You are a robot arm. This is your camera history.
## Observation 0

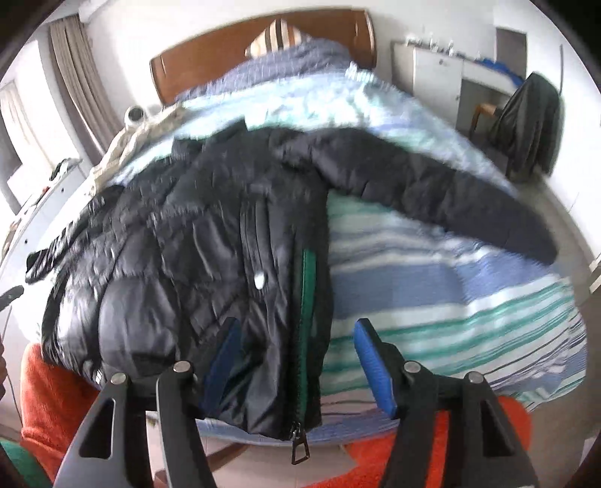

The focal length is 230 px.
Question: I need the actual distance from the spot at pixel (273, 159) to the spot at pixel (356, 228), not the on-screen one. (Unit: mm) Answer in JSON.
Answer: {"answer_mm": 189}

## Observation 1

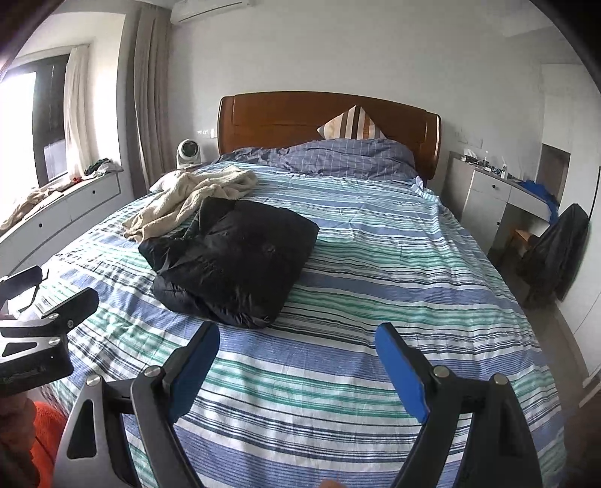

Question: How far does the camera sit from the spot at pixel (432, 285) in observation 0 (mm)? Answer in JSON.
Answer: {"answer_mm": 190}

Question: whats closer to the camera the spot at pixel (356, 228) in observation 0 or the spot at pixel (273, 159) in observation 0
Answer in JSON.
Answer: {"answer": "spot at pixel (356, 228) in observation 0"}

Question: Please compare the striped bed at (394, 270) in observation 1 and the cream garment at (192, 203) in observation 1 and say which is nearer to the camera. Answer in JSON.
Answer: {"answer": "striped bed"}

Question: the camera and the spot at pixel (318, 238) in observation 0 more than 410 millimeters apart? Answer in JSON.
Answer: {"answer": false}

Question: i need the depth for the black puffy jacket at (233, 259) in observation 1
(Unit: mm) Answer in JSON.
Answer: {"answer_mm": 361}

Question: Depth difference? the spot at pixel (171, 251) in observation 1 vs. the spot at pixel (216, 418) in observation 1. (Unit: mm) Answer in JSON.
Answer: {"answer_mm": 108}

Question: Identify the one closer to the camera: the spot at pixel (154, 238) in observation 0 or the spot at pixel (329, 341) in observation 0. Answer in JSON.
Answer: {"answer": "spot at pixel (329, 341) in observation 0"}

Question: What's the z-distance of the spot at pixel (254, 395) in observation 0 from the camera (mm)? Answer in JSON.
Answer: {"answer_mm": 126}

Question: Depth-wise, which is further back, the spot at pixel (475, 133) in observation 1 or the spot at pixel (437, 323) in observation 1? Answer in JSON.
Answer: {"answer": "spot at pixel (475, 133) in observation 1"}

